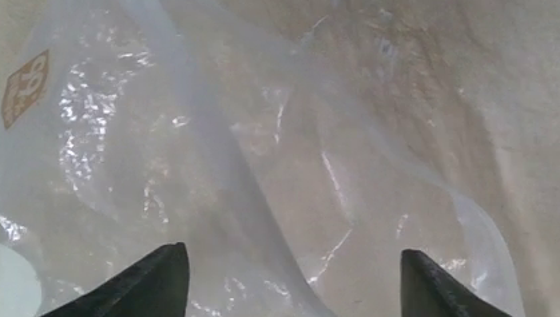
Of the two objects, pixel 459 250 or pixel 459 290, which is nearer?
pixel 459 290

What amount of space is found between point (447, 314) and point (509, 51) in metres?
0.103

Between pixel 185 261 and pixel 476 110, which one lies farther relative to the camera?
pixel 476 110

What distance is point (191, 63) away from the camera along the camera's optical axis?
0.191 meters

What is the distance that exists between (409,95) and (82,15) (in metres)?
0.109

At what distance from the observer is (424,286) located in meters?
0.113

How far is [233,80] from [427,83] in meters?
0.063

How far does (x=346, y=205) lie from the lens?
0.210 meters

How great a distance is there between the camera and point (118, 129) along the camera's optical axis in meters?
0.206

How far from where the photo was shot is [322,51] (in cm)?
18.2

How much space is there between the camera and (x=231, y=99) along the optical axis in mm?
196

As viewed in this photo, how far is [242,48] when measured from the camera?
0.613 feet

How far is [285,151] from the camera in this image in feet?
0.667

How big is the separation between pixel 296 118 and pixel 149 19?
2.24 inches

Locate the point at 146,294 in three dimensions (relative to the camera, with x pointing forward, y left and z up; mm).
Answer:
(113, 26, -26)

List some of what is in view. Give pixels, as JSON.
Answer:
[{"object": "bag", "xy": [95, 146]}]

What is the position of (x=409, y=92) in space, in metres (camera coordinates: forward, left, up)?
(0.183, -0.042, 0.021)

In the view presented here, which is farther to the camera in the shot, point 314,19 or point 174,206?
point 174,206
